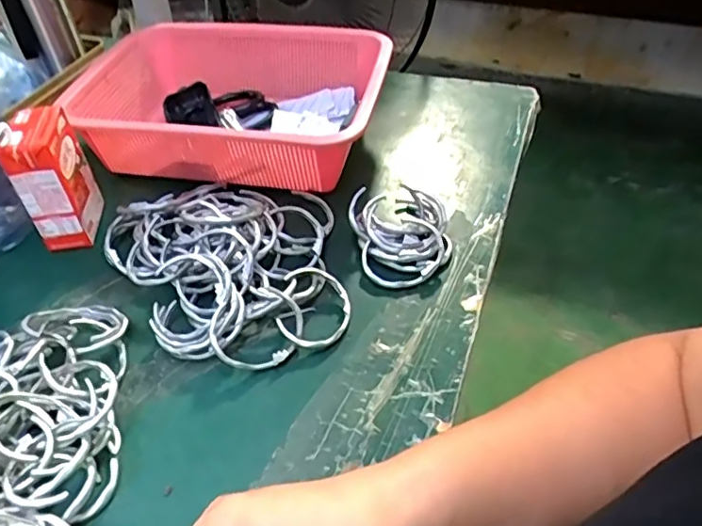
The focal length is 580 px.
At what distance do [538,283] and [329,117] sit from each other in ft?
3.486

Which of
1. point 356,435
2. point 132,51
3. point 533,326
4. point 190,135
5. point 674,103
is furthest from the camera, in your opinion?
point 674,103

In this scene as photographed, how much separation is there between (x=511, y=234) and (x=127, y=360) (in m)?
1.326

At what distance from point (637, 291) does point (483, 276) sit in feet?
3.967

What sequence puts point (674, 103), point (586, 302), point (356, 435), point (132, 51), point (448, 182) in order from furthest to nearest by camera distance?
point (674, 103)
point (586, 302)
point (132, 51)
point (448, 182)
point (356, 435)

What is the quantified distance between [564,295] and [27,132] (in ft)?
4.440

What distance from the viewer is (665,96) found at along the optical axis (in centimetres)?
213.2

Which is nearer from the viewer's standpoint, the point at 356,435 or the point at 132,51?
the point at 356,435

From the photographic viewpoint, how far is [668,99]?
2156mm

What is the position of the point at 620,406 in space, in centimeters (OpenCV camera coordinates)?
(13.4, 7.2, 29.9)

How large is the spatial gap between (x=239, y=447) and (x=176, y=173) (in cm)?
29.5

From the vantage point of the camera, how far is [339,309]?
446 millimetres

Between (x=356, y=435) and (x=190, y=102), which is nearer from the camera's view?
(x=356, y=435)

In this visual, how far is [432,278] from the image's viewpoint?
1.534 feet

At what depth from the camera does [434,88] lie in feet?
2.225

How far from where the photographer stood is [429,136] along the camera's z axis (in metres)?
0.614

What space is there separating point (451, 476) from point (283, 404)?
164 millimetres

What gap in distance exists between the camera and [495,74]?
219.2cm

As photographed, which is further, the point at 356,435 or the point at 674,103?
the point at 674,103

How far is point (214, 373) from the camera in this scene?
0.409 m

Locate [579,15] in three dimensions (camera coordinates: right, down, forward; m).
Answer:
(0.720, -0.786, 1.893)

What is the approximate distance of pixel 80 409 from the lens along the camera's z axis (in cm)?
37.8

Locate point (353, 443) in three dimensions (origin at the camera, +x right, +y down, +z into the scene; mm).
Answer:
(2, 114, 366)
